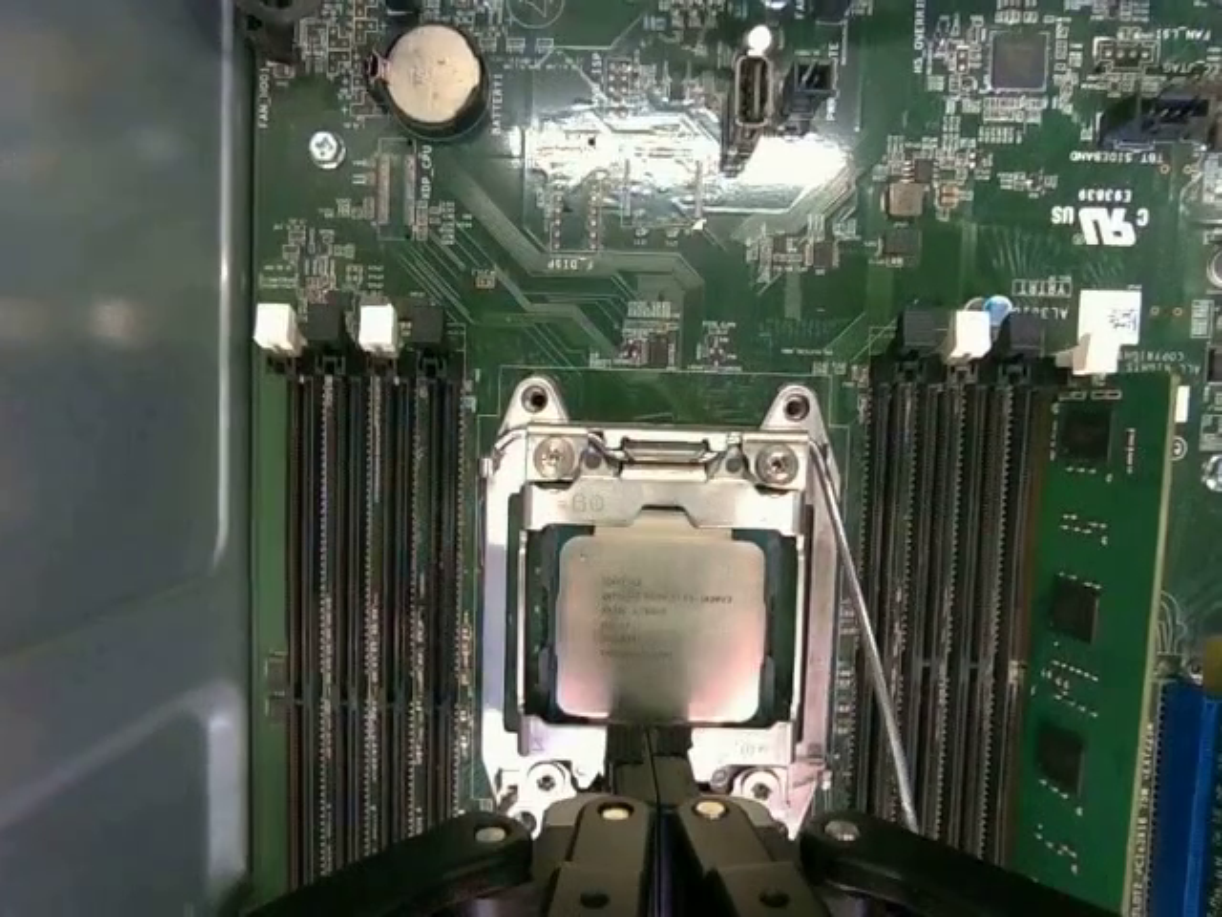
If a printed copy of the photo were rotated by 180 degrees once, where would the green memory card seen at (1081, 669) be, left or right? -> left
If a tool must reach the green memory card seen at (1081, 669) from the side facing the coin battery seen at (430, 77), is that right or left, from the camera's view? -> left
